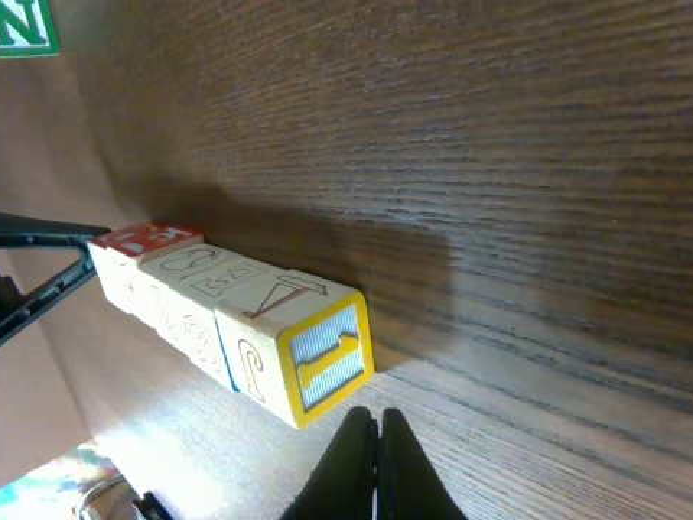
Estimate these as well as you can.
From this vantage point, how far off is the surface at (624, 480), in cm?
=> 9.1 centimetres
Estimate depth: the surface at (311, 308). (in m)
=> 0.127 metres
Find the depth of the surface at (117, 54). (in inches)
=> 7.8 inches
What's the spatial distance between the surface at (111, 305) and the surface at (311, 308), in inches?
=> 11.5 inches
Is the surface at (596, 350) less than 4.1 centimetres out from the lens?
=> Nope
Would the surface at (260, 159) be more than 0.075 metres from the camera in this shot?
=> Yep
